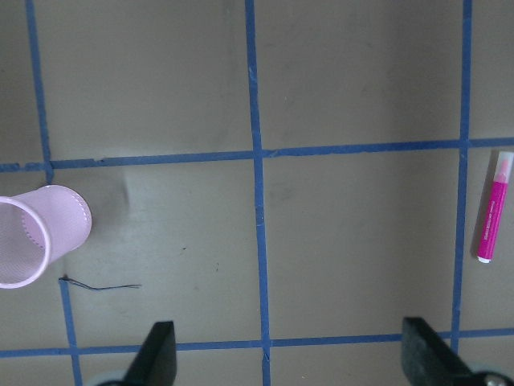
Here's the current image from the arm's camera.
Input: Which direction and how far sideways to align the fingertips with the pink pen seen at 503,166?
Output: right: 267mm
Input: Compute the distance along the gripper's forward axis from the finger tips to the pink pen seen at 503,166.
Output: 277mm
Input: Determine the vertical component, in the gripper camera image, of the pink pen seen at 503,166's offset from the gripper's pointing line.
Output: up: 61mm
